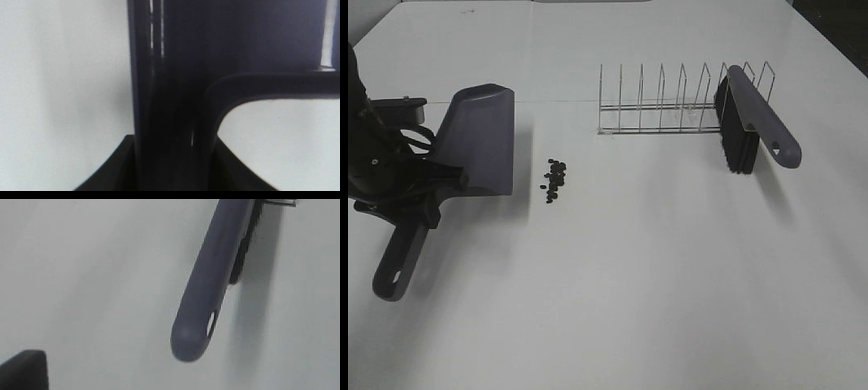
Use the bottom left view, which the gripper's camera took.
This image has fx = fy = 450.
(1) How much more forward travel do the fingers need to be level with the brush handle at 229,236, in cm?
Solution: ~25.1 centimeters
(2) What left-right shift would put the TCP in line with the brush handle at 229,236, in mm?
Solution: 24 millimeters to the right
